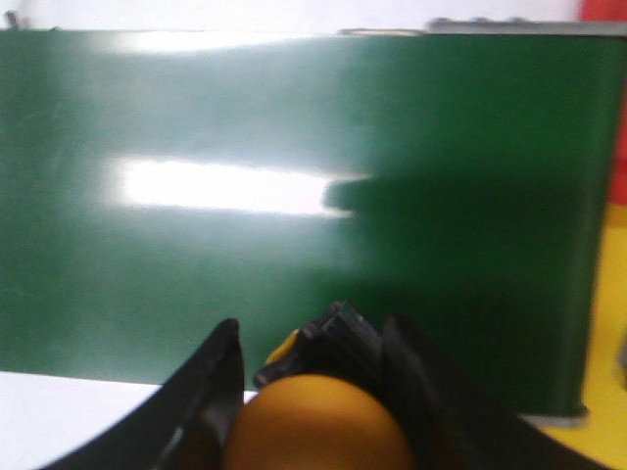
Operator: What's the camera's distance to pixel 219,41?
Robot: 19.7 centimeters.
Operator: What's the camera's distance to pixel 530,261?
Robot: 18.8 centimeters.
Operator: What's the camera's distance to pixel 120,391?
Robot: 28.9 centimeters.
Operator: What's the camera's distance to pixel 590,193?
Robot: 18.5 centimeters.
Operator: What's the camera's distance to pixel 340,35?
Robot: 19.2 centimeters.
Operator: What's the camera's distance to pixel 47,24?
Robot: 28.4 centimeters.
